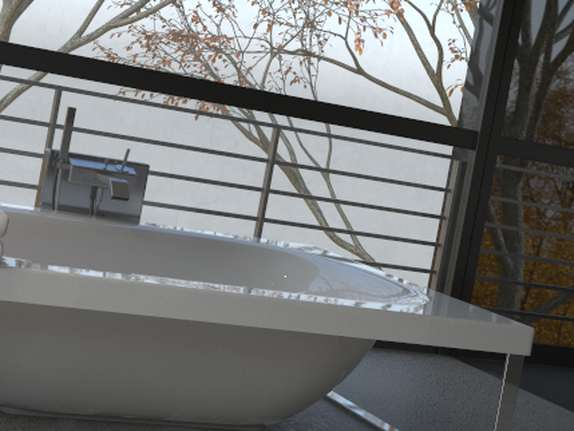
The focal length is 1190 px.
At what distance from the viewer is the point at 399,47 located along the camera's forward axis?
299 inches

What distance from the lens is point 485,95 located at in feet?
18.9

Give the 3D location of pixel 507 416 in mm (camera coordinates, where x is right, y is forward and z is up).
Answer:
(635, 3616, -580)

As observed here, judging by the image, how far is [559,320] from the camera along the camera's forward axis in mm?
5246

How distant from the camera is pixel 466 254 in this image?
19.1ft

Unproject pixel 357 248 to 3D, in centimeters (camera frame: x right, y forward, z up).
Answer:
(120, 2080, -55)

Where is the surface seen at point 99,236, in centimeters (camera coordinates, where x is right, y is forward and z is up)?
(-66, 414, -7)

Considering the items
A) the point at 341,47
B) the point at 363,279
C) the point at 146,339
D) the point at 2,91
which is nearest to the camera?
the point at 146,339

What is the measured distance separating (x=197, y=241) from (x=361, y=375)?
106 cm

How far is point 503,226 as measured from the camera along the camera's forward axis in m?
5.62

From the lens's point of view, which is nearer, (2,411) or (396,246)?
(2,411)

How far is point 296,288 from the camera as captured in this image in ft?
14.2

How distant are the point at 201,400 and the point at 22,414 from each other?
522 millimetres

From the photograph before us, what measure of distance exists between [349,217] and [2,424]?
4296mm

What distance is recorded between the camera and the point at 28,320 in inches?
124

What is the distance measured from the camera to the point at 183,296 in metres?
3.07

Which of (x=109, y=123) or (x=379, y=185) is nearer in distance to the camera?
(x=109, y=123)

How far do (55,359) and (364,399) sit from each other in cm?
164

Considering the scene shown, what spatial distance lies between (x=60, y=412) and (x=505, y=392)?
129 centimetres

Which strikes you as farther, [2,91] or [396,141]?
[396,141]

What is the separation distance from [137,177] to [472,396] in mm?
1697

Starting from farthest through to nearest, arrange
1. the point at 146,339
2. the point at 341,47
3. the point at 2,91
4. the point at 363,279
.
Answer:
the point at 341,47
the point at 2,91
the point at 363,279
the point at 146,339

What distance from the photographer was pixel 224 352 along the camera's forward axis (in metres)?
3.43
